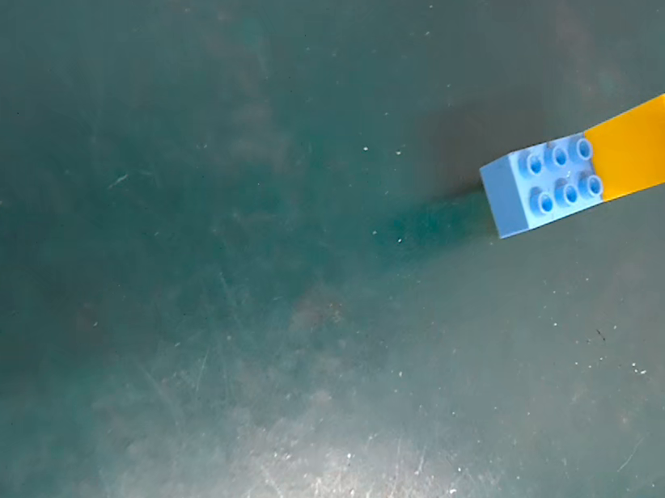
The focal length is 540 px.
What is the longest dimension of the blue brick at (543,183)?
4.9 centimetres

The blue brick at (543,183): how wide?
3.0 centimetres

